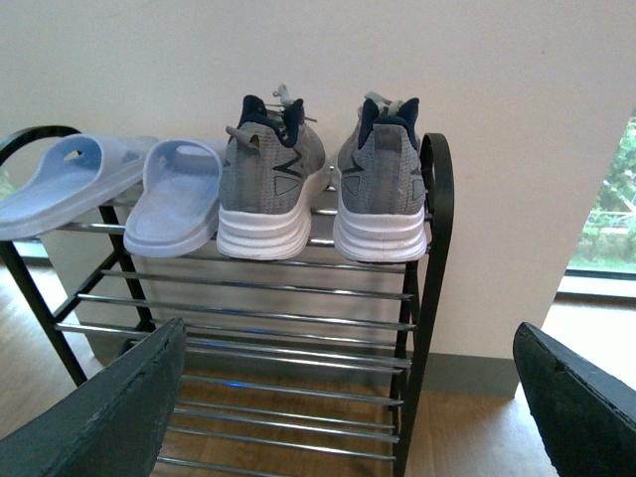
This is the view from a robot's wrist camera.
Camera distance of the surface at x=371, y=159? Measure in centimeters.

~32.3 cm.

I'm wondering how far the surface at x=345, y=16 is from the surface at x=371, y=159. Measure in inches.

~9.1 in.

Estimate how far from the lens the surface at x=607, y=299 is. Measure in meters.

~1.065 m.

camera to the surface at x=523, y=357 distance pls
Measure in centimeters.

~9.4 cm.

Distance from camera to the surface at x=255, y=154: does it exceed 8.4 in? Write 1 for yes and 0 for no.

1

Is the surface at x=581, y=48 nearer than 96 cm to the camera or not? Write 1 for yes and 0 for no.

1

